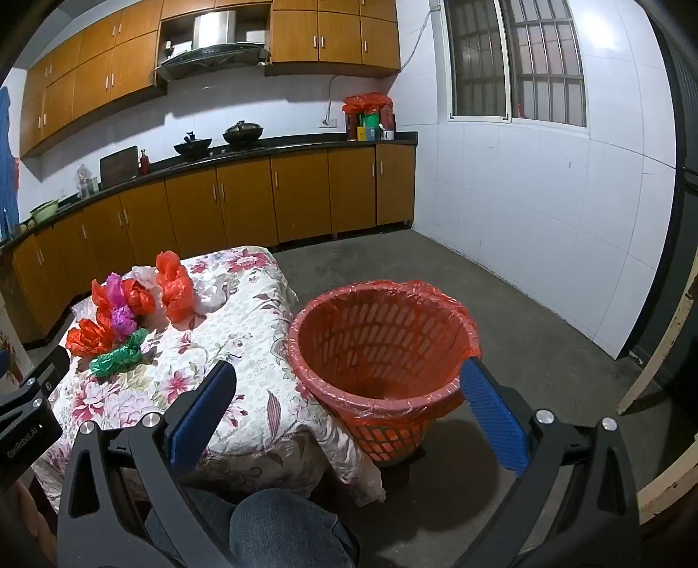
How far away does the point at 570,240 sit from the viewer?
0.989 meters

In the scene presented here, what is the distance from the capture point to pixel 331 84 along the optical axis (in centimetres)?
197.3

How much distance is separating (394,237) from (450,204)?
0.549m

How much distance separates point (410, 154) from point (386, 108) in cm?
53.7

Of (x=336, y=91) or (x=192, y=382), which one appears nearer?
(x=192, y=382)

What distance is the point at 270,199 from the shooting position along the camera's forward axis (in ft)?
5.802

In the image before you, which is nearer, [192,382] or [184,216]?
[192,382]

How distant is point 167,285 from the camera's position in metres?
0.406

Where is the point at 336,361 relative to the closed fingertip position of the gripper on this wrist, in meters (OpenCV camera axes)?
(-0.024, 0.112, 0.371)

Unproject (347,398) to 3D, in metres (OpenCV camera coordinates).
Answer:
(0.000, 0.126, 0.279)

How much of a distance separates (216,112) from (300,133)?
79.0 centimetres

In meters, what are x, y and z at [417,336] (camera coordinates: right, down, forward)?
(0.133, 0.100, 0.499)

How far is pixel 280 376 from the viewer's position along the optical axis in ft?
1.027

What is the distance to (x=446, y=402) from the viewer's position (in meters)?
0.278

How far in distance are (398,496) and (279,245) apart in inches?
71.74

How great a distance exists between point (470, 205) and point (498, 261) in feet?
1.394

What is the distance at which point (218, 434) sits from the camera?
237mm

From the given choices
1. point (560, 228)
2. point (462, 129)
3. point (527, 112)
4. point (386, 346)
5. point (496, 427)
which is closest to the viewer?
point (496, 427)

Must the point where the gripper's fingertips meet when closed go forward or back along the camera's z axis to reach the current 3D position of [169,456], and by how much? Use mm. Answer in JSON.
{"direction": "back", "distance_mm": 77}

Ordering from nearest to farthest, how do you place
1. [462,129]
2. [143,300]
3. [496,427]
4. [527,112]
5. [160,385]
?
[496,427]
[160,385]
[143,300]
[527,112]
[462,129]

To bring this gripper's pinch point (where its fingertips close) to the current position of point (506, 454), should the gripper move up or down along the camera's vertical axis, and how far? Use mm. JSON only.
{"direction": "down", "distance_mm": 18}

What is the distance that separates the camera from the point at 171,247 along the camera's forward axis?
5.279 ft

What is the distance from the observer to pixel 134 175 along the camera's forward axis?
5.312 ft

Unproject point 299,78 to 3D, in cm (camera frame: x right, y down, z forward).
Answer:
(-43.0, -182.3, 185.3)

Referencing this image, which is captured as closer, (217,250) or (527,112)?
(527,112)

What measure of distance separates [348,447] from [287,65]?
235.5 cm

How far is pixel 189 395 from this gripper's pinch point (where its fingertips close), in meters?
0.078
